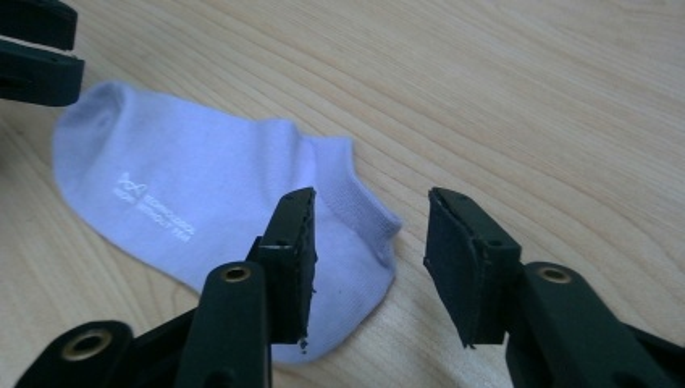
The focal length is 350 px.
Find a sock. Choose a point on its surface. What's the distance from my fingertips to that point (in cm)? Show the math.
Where the fingertips would meet: at (369, 220), depth ≈ 11.2 cm
Sock: at (163, 185), depth ≈ 15.7 cm
Ahead = object depth - fingertip depth = 15.7 - 11.2 = 4.5 cm
Right of the fingertips ≈ -8.9 cm
Down from the fingertips ≈ -1.3 cm
Straight-line distance = sqrt(ahead^2 + right^2 + down^2) = sqrt(4.5^2 + (-8.9)^2 + (-1.3)^2) = 10.1 cm
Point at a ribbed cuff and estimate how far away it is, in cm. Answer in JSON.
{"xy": [356, 201], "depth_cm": 13.7}
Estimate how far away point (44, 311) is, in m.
0.136
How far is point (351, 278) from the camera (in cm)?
12.7
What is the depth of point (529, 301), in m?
0.065
